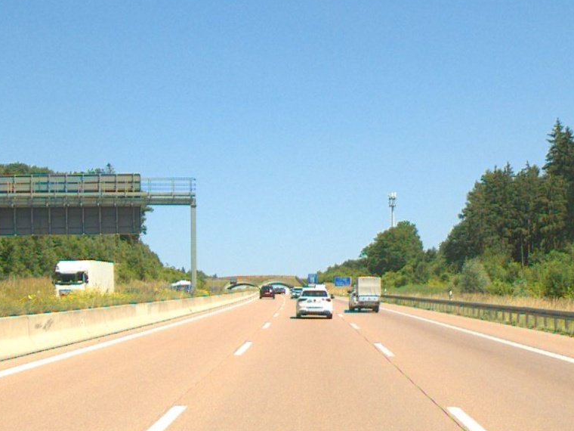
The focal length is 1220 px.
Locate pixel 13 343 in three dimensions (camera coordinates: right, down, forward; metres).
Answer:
(-5.83, 2.62, 26.26)

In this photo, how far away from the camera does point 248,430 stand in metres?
12.9

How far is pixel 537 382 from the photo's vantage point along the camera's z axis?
19.4 m

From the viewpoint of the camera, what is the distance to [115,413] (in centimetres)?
1473

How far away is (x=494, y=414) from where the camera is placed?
14.6m

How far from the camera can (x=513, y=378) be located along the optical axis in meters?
20.6

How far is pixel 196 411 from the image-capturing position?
1497cm

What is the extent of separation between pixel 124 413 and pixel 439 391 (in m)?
5.25

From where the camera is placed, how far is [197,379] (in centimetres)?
2004

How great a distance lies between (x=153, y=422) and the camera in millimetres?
13773

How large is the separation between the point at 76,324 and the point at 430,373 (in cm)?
1468

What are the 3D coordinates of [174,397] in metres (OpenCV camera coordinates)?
(-1.55, 2.39, 16.79)

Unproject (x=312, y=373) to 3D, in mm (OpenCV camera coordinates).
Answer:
(445, 2650, 21400)

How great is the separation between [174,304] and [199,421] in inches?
1782

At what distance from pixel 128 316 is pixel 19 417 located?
29.3m

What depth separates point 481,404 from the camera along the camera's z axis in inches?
620

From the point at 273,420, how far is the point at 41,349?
15.3m
